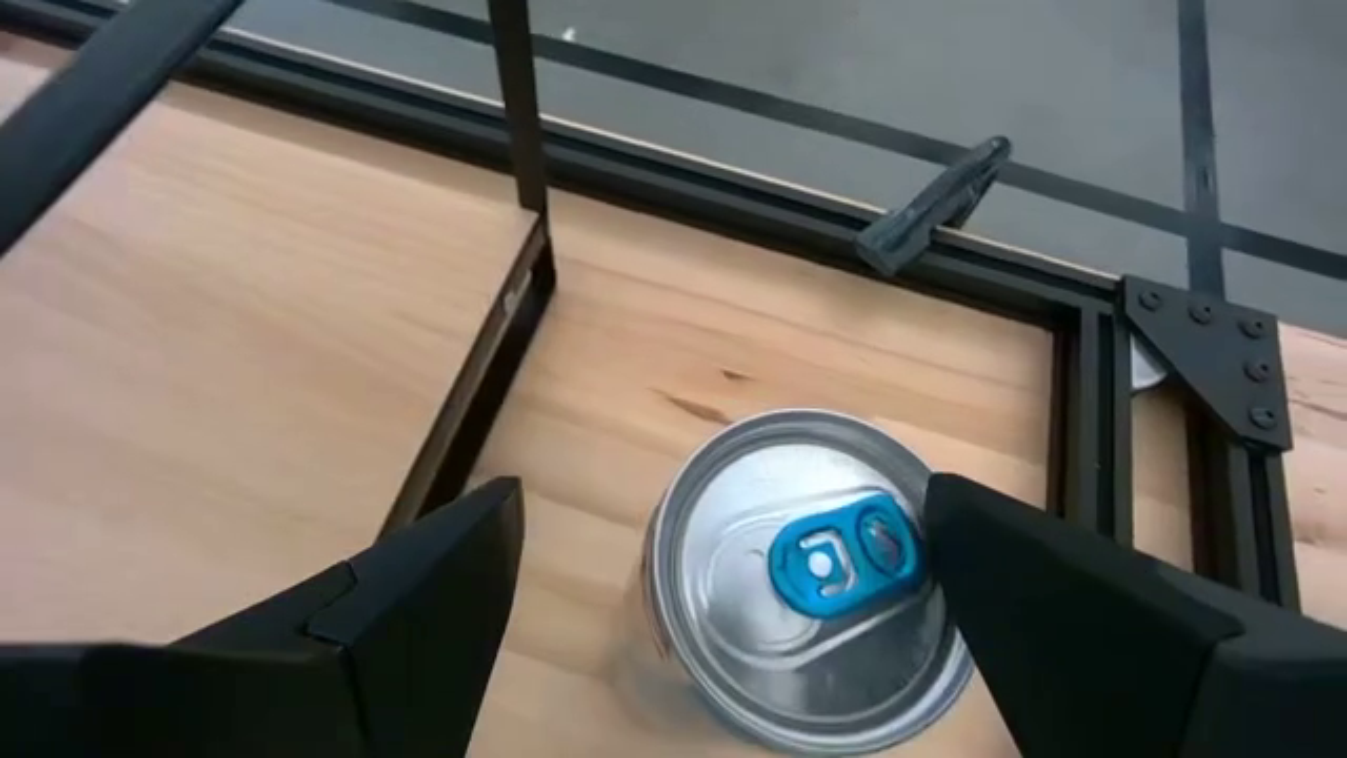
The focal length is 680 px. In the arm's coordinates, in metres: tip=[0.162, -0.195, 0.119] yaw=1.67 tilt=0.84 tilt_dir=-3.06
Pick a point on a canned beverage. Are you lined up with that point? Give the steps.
Canned beverage: pixel (792, 639)
Spot straight below the gripper: (733, 505)
Gap right in the picture: about 0.009 m
Gap up in the picture: about -0.021 m
Picture right, in the arm's axes = (cos(yaw), sin(yaw)) = (cos(1.67), sin(1.67)) = (-0.099, 0.995)
Picture up, in the arm's axes = (-sin(yaw), cos(yaw)) = (-0.995, -0.099)
Move = gap right * picture right + gap up * picture up = 0.009 * (-0.099, 0.995) + (-0.021) * (-0.995, -0.099) = (0.020, 0.011) m
Goal = tip + move = (0.162, -0.195) + (0.020, 0.011) = (0.182, -0.184) m
Length of the move = sqrt(0.020^2 + 0.011^2) = 0.023 m
Lined up (within 0.02 m)? 0.023 >= 0.02, so no
